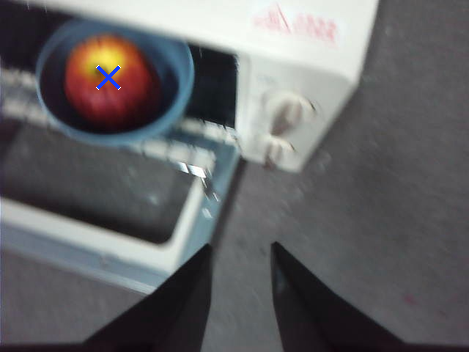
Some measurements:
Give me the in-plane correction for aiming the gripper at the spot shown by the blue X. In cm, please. Left by 10.1 cm and up by 5.0 cm
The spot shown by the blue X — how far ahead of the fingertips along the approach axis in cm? 15.8 cm
